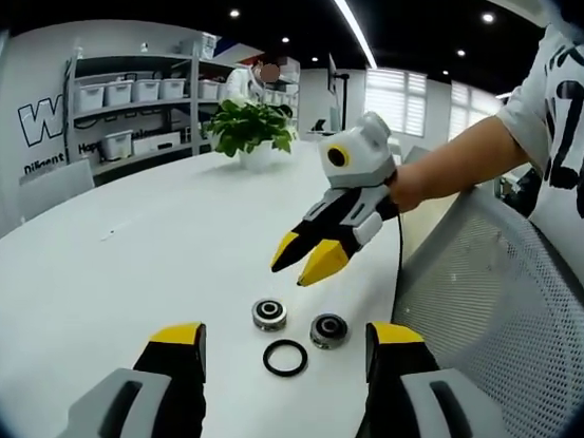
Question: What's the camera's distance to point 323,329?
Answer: 8.8 inches

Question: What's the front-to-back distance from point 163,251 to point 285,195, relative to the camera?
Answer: 11.0 inches

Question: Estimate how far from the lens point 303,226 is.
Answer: 9.9 inches

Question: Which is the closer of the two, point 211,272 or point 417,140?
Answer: point 211,272

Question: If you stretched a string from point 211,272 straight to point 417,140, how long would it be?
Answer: 215.7 inches

